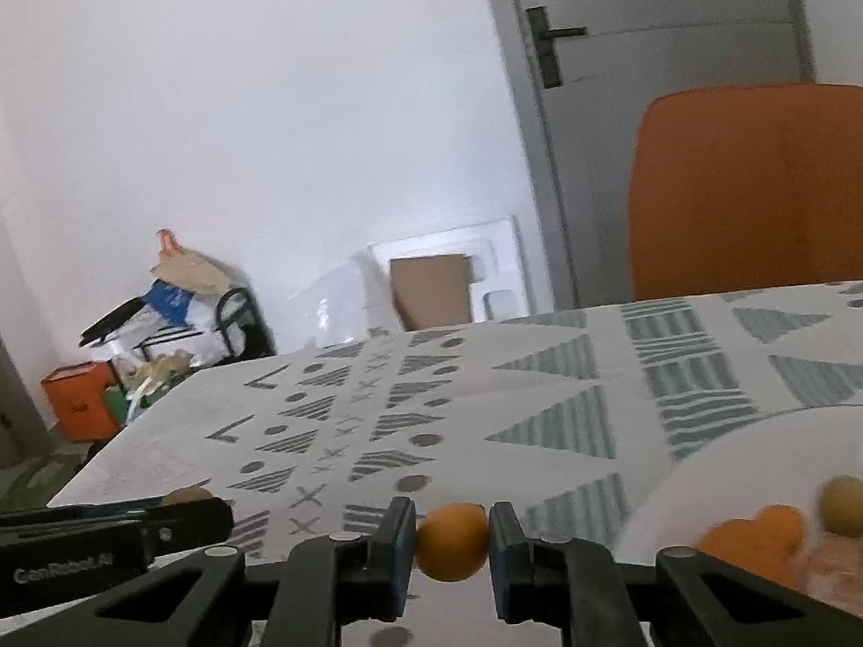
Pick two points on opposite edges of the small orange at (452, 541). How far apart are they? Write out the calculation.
Actual size ≈ 1.7 cm
Edges: (452, 504), (452, 582)
Apparent size = 582 − 504 = 78 px
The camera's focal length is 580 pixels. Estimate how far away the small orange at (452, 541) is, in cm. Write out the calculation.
Depth = focal length × actual size ÷ apparent size = 580 × 1.7 ÷ 78 = 12.6 cm
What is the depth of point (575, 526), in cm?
25.3
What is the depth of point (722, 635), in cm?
6.1
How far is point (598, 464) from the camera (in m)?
0.290
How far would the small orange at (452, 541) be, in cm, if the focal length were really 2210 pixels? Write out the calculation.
Depth = focal length × actual size ÷ apparent size = 2210 × 1.7 ÷ 78 = 48.2 cm
